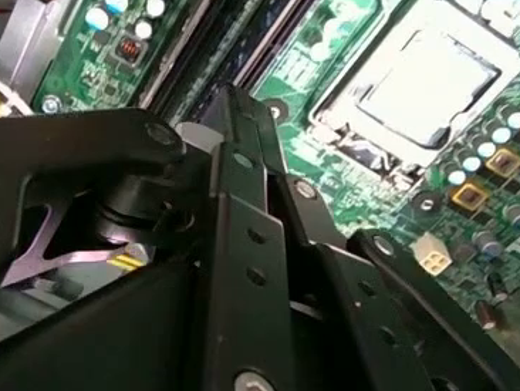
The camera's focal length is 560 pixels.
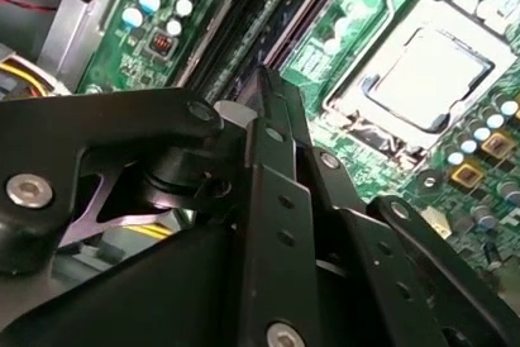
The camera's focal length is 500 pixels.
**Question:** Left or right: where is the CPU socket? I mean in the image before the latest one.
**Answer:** Right

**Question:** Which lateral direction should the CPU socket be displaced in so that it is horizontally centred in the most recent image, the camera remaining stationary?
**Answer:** Left

